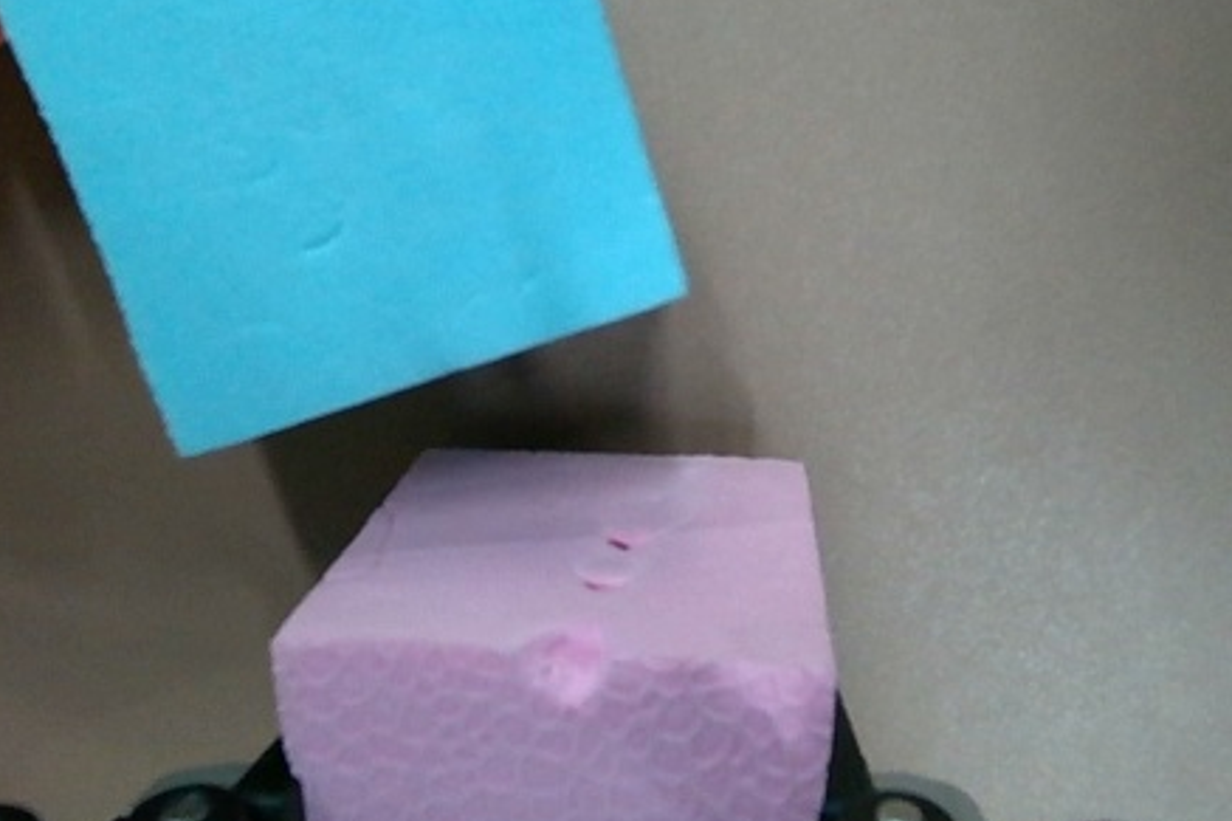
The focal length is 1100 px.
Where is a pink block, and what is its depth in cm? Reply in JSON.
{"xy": [553, 686], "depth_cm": 11.4}
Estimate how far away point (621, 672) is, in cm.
11.3
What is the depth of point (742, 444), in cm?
18.4
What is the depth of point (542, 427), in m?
0.182
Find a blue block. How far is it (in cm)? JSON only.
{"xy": [317, 55], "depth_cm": 11.4}
